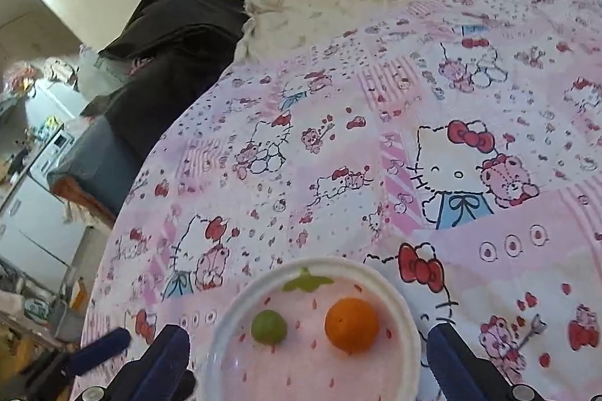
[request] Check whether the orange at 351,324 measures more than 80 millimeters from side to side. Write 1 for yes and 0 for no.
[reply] 0
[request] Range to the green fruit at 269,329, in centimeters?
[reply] ~27.9 centimeters.
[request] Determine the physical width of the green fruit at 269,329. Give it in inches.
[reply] ~1.3 inches.
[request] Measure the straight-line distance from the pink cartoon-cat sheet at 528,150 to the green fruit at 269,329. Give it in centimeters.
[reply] ~29.1 centimeters.
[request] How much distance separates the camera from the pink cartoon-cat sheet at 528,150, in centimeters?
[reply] ~23.8 centimeters.
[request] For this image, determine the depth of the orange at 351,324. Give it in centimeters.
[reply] ~23.2 centimeters.
